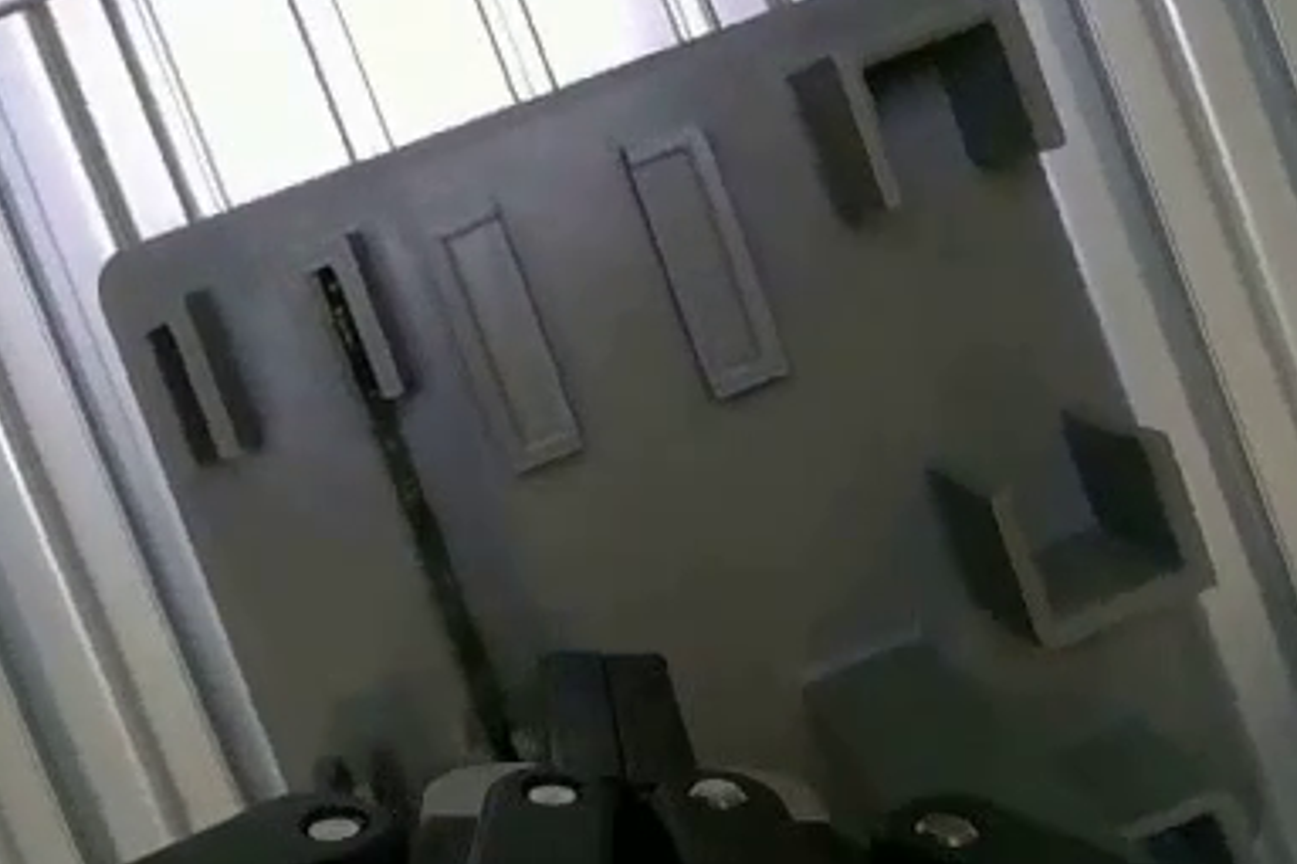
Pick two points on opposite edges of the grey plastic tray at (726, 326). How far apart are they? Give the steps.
Actual size ≈ 20.4 cm
Edges: (250, 675), (1106, 363)
Size in pixels = √((1106 − 250)² + (675 − 363)²) = 911 px
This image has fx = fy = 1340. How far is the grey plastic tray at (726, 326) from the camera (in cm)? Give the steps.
Distance from the camera = focal length × actual size ÷ size in pixels = 1340 × 20.4 ÷ 911 = 30.0 cm
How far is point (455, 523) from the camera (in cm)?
29.6
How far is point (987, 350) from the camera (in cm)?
29.7
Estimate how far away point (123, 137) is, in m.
0.303
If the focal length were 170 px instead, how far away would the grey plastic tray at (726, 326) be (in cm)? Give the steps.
Distance from the camera = focal length × actual size ÷ size in pixels = 170 × 20.4 ÷ 911 = 3.8 cm
